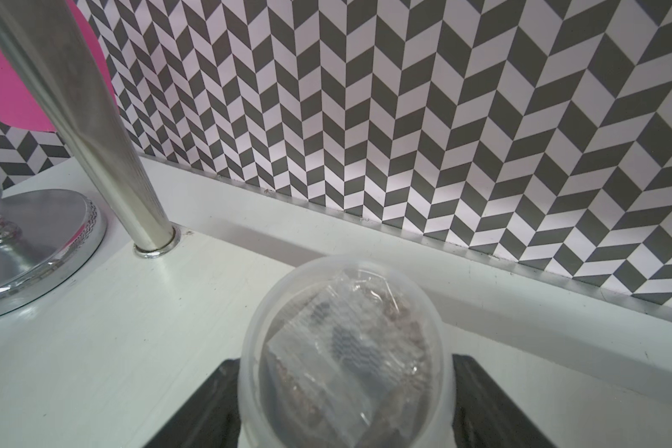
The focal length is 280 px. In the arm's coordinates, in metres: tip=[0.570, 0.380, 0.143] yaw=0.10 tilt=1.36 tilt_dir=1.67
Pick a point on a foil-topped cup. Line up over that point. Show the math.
Foil-topped cup: at (346, 336)
Where the gripper would land: (332, 367)
Gap right in the image ≈ 0.004 m
Gap up in the image ≈ 0.005 m
Image right, in the arm's axes = (cos(yaw), sin(yaw)) = (cos(0.10), sin(0.10)) = (0.995, 0.100)
Image up, in the arm's axes = (-sin(yaw), cos(yaw)) = (-0.100, 0.995)
Move = gap right × image right + gap up × image up = 0.004 × (0.995, 0.100) + 0.005 × (-0.100, 0.995) = (0.003, 0.005) m
New position = tip + move = (0.570, 0.380) + (0.003, 0.005) = (0.573, 0.385) m
Distance to move = √(0.003² + 0.005²) = 0.006 m
Lined up before moving (within 0.02 m)? 0.006 < 0.02, so yes
